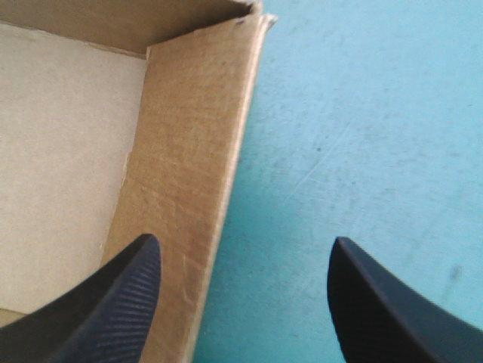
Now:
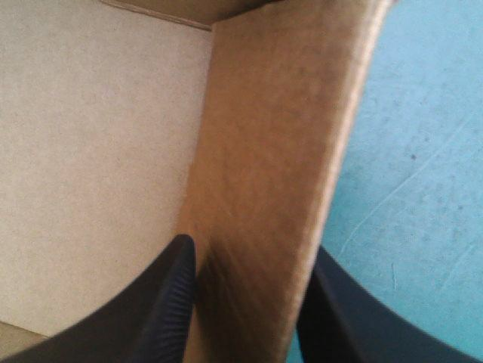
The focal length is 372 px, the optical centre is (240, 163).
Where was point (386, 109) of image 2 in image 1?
[299, 116]
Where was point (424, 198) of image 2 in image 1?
[329, 178]
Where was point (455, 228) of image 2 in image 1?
[351, 198]
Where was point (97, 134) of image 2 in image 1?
[87, 140]
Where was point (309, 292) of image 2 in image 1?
on the gripper
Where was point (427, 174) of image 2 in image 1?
[329, 161]
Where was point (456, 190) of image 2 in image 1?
[349, 171]
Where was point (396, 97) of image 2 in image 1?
[304, 108]
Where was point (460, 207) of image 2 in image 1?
[353, 183]
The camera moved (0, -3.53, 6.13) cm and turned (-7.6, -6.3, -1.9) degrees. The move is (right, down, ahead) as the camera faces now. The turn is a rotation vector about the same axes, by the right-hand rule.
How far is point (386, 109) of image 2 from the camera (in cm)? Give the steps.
In image 1: (299, 116)
Lens distortion: small
Corrected for the turn = (299, 116) rotated by (7.6, 6.3, 1.9) degrees = (347, 66)
Disparity in y = 66 - 109 = -43 px
Pixels from centre = 66 - 163 = -97 px
Depth = (focal length * move down - pixels from centre * move ahead) / disparity = (372 * (-3.53) - (-97) * 6.13) / (-43) = (-1313.16 - (-594.61)) / (-43) = -718.55 / (-43) = 16.7 cm
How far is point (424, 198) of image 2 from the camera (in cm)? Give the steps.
In image 1: (329, 178)
Lens distortion: small
Corrected for the turn = (329, 178) rotated by (7.6, 6.3, 1.9) degrees = (374, 132)
Disparity in y = 132 - 198 = -66 px
Pixels from centre = 132 - 163 = -31 px
Depth = (focal length * move down - pixels from centre * move ahead) / disparity = (372 * (-3.53) - (-31) * 6.13) / (-66) = (-1313.16 - (-190.03)) / (-66) = -1123.13 / (-66) = 17.0 cm
